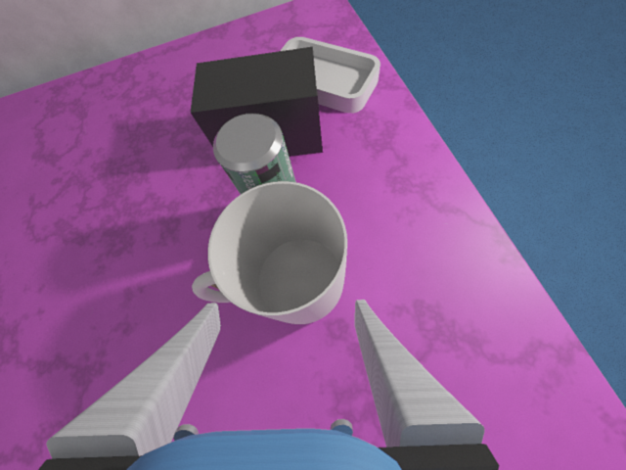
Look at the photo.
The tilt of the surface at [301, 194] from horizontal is 90°.
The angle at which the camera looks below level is 68°.
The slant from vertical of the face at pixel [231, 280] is 0°.
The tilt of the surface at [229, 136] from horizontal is 0°.
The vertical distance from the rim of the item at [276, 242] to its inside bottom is 11.5 cm.
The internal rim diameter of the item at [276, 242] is 9.2 cm.
